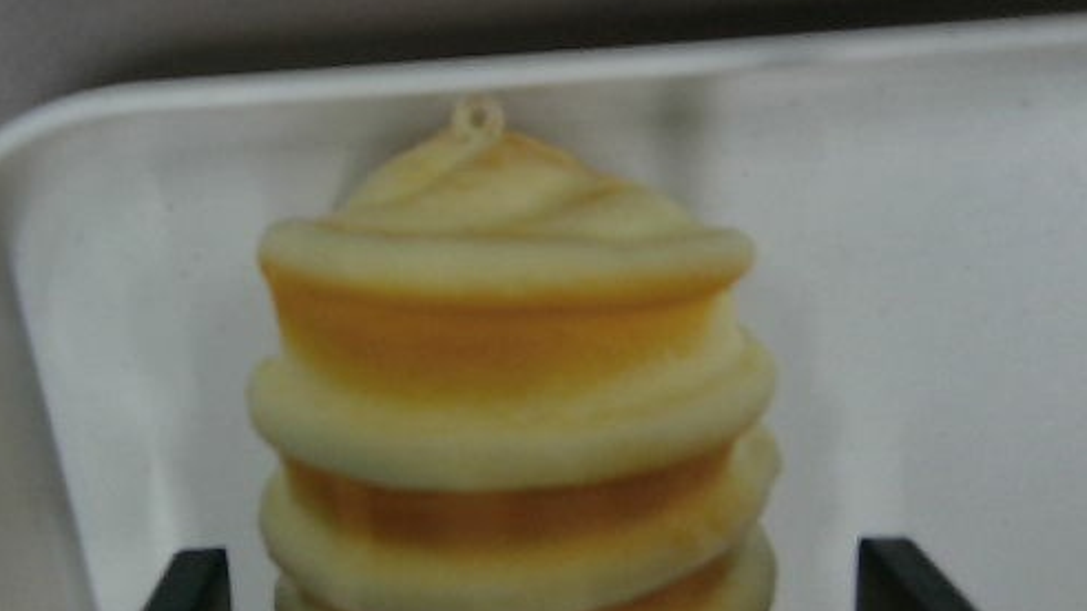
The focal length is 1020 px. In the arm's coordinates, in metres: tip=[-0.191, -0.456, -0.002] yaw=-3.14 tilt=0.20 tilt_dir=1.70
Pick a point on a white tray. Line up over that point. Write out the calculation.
White tray: at (946, 189)
Spot straight below the gripper: (537, 563)
Gap right in the picture ≈ 0.056 m
Gap up in the picture ≈ 0.062 m
Picture right, in the arm's axes = (cos(yaw), sin(yaw)) = (cos(-3.14), sin(-3.14)) = (-1.000, -0.002)
Picture up, in the arm's axes = (-sin(yaw), cos(yaw)) = (0.002, -1.000)
Move = gap right × picture right + gap up × picture up = 0.056 × (-1.000, -0.002) + 0.062 × (0.002, -1.000) = (-0.056, -0.062) m
Goal = tip + move = (-0.191, -0.456) + (-0.056, -0.062) = (-0.247, -0.518) m
Distance to move = √((-0.056)² + (-0.062)²) = 0.084 m
Already lined up (within 0.02 m)? 0.084 ≥ 0.02, so no
